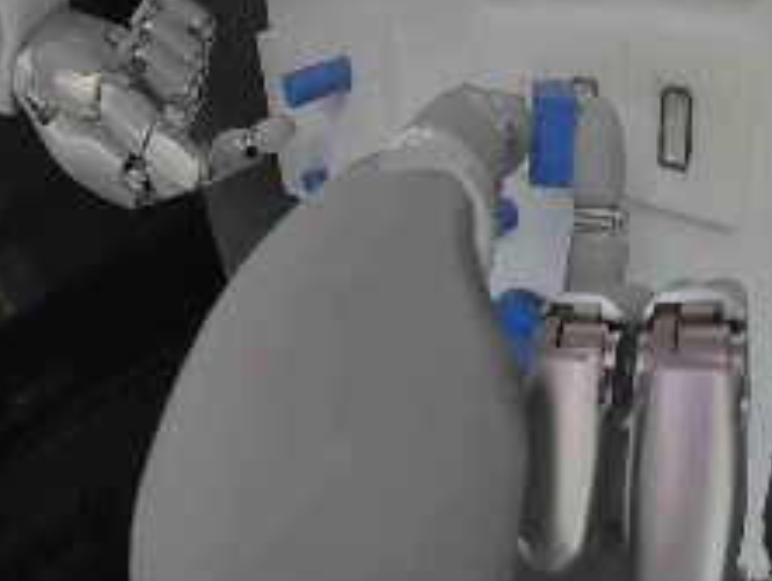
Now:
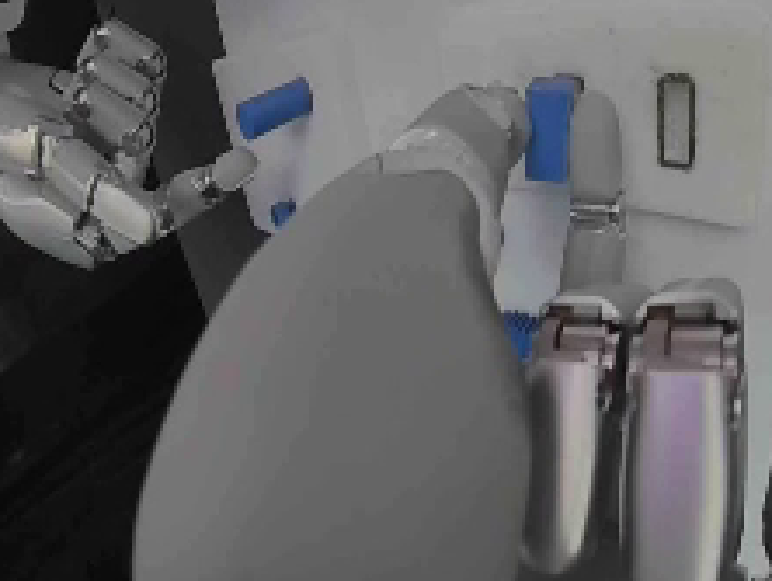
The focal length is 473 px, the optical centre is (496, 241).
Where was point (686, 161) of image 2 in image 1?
[682, 164]
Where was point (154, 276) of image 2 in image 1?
[172, 236]
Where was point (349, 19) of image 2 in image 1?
[391, 8]
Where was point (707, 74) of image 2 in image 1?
[704, 89]
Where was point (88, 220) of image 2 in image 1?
[136, 164]
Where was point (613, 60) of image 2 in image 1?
[624, 70]
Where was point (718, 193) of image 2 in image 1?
[710, 195]
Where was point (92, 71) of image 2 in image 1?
[148, 30]
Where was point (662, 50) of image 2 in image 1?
[666, 65]
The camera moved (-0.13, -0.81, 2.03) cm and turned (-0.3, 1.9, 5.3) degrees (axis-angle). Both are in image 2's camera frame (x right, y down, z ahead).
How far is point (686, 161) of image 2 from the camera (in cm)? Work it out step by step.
Match in image 1: (682, 164)
Lens distortion: too large to triangulate
Depth ≈ 13.7 cm
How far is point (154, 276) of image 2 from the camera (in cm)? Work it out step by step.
Match in image 1: (172, 236)
Lens distortion: too large to triangulate
Depth ≈ 118.0 cm
